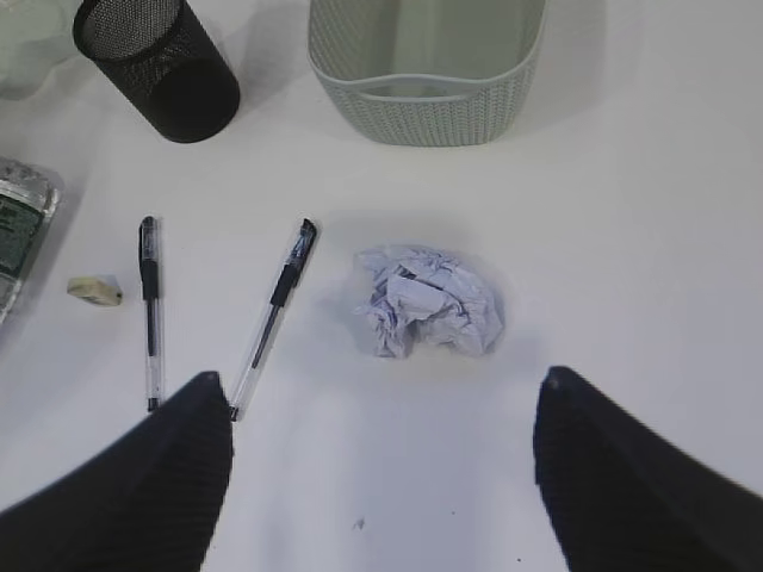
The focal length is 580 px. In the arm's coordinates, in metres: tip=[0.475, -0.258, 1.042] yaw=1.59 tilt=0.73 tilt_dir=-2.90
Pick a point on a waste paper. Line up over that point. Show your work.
Waste paper: at (429, 304)
Going straight down, the gripper lands at: (452, 416)
Gap right in the picture ≈ -0.008 m
Gap up in the picture ≈ 0.064 m
Picture right, in the arm's axes = (cos(yaw), sin(yaw)) = (cos(1.59), sin(1.59)) = (-0.019, 1.000)
Picture up, in the arm's axes = (-sin(yaw), cos(yaw)) = (-1.000, -0.019)
Move = gap right × picture right + gap up × picture up = -0.008 × (-0.019, 1.000) + 0.064 × (-1.000, -0.019) = (-0.064, -0.009) m
New position = tip + move = (0.475, -0.258) + (-0.064, -0.009) = (0.411, -0.267) m
Distance to move = √((-0.064)² + (-0.009)²) = 0.065 m
Already lined up (within 0.02 m)? 0.065 ≥ 0.02, so no
